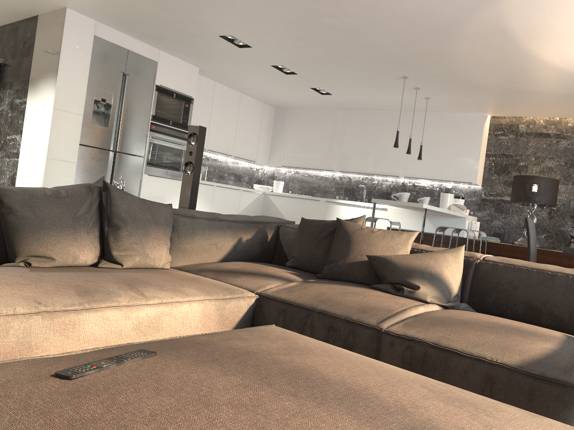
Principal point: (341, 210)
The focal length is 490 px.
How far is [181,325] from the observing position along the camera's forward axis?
189 centimetres

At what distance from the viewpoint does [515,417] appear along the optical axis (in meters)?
1.06

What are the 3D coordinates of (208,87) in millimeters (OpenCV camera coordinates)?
(-1941, -1808, 7236)

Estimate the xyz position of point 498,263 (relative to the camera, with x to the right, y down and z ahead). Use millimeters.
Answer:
(770, 264, 2413)

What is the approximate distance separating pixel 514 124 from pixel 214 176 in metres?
4.74

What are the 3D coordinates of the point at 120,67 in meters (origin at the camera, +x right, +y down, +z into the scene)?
(-2.51, -1.62, 5.60)

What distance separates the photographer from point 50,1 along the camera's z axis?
4.88 m

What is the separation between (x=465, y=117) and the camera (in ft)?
23.7

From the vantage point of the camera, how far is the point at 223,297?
2.07m

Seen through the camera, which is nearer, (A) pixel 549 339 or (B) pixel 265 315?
(A) pixel 549 339

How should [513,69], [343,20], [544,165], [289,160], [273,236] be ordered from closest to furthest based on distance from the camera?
[273,236], [343,20], [513,69], [544,165], [289,160]

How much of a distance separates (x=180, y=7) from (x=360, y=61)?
194cm

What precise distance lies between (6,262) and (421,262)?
1797mm

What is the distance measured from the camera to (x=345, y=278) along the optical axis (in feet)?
8.42

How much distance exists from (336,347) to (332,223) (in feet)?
5.00

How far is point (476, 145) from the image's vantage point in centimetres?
712

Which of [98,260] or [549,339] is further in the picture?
[98,260]

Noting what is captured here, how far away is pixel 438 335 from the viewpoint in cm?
177

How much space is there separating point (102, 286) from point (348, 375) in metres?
1.12

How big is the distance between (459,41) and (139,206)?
3380 mm

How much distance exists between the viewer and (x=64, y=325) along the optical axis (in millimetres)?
1543

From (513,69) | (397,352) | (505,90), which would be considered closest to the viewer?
(397,352)

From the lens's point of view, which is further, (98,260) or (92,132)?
(92,132)
